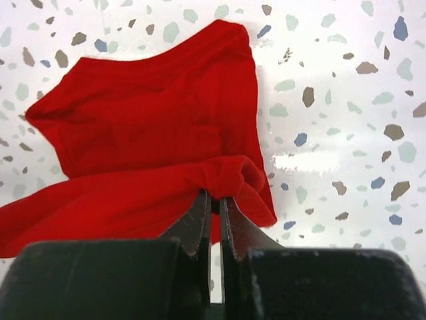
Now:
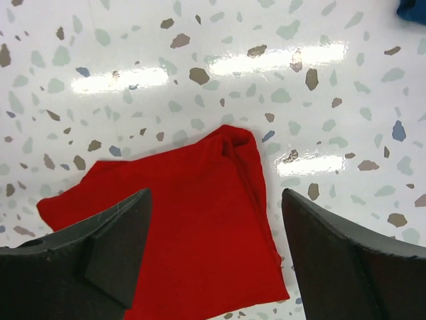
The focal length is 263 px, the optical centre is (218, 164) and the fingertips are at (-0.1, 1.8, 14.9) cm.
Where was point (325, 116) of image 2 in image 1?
[325, 9]
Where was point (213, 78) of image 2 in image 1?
out of view
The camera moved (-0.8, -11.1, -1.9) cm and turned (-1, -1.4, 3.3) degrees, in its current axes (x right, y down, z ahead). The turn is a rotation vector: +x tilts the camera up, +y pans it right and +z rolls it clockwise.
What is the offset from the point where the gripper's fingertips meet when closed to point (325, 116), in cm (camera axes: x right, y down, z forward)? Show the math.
Match in image 1: (325, 9)
Lens distortion: small
With the camera's turn undone = (325, 9) rotated by (1, 1.4, -3.3) degrees = (324, -5)
Shift in y = -5 - 116 = -121 px
Pixels from centre = -5 - 164 = -169 px
Depth = (focal length · move down - pixels from centre · move ahead) / shift = (263 · (-11.1) - (-169) · (-1.9)) / (-121) = (-2919.3 - 321.1) / (-121) = -3240.4 / (-121) = 26.8 cm
Right of the camera = (x - centre x) · depth / focal length = (325 - 218) · 26.8 / 263 = 10.9 cm
Down from the camera = (y - centre y) · depth / focal length = (116 - 164) · 26.8 / 263 = -4.9 cm
Offset = (right, down, depth) - fingertips = (10.9, -4.9, 26.8) - (-0.1, 1.8, 14.9) = (11.0, -6.7, 11.9) cm
Between the fingers? no
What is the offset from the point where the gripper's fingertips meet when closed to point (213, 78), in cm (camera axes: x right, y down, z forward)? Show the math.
Match in image 1: out of view, so can't triangulate
Estimated depth ≈ 26.7 cm
Right of the camera = (x - centre x) · depth / focal length = (213 - 218) · 26.7 / 263 = -0.5 cm
Down from the camera = (y - centre y) · depth / focal length = (78 - 164) · 26.7 / 263 = -8.7 cm
Offset = (right, down, depth) - fingertips = (-0.5, -8.7, 26.7) - (-0.1, 1.8, 14.9) = (-0.4, -10.5, 11.8) cm
Between the fingers? no
